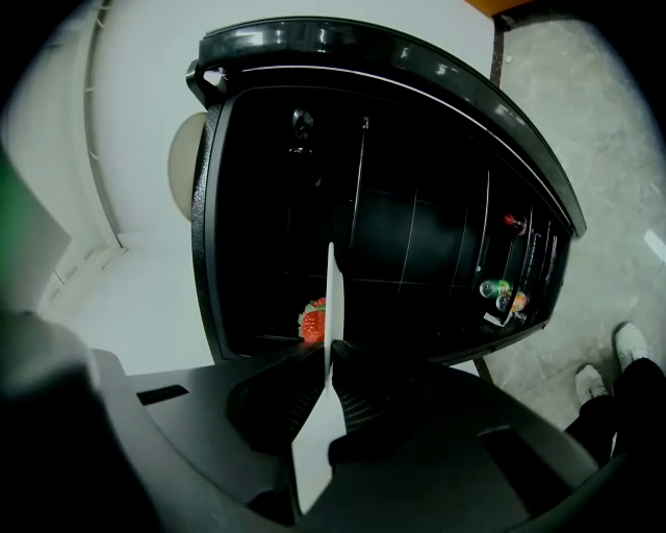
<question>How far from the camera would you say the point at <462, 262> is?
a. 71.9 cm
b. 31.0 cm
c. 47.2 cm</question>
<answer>c</answer>
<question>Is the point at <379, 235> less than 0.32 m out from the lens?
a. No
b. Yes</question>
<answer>a</answer>
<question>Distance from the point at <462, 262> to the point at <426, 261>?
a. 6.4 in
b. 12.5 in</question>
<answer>a</answer>
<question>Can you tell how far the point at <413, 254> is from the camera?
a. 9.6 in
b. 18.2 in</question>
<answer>b</answer>
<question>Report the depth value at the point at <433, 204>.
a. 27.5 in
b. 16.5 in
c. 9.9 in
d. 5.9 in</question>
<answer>b</answer>
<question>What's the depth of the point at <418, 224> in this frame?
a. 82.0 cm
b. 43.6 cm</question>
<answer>b</answer>
